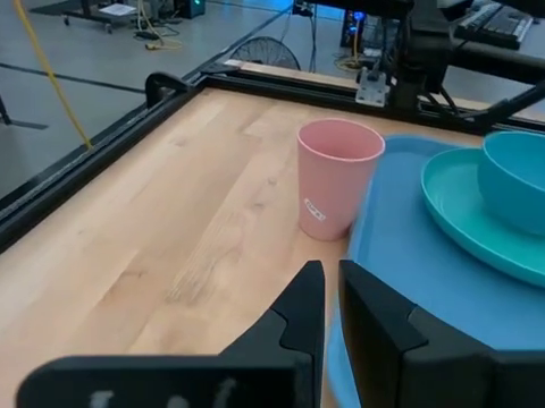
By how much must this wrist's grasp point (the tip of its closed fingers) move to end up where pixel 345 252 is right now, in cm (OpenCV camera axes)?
(5.9, 2.9, 26.3)

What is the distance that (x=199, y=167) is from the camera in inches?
18.84

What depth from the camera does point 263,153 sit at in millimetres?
516

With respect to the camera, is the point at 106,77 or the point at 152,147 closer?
the point at 152,147

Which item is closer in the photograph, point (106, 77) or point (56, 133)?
point (56, 133)

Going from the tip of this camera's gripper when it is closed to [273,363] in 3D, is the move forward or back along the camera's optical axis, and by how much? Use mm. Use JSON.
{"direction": "back", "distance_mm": 74}

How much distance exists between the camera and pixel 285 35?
3492 mm

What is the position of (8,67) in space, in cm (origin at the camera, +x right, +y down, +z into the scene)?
(-197.3, -102.5, 285.7)

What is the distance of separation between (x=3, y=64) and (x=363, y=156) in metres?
3.46

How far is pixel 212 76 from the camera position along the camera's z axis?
0.69 m

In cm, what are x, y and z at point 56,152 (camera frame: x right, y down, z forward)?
(-113.9, -27.2, 200.0)

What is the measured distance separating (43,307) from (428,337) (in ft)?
1.07

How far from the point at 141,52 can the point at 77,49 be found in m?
0.51

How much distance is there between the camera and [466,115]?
0.62 m

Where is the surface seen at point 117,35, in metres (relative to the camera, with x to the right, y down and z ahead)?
(-1.451, -1.586, 3.536)

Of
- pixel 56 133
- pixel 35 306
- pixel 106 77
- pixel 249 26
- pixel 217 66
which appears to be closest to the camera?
pixel 35 306

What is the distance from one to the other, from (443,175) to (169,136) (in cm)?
38.1

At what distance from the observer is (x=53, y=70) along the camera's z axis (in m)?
2.75

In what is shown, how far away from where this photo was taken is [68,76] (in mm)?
2692

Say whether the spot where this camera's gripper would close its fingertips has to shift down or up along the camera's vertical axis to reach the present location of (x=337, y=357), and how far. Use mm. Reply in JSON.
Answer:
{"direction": "down", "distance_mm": 89}

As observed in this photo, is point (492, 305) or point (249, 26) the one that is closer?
point (492, 305)

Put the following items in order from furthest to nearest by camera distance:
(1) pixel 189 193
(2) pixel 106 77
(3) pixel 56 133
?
1. (2) pixel 106 77
2. (3) pixel 56 133
3. (1) pixel 189 193

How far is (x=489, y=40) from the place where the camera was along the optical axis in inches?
33.14

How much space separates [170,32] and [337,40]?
1.66 meters

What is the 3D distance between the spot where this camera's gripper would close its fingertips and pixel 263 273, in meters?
0.24

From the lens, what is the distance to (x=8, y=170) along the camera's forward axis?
1.85 m

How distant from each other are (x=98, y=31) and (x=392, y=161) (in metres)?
3.95
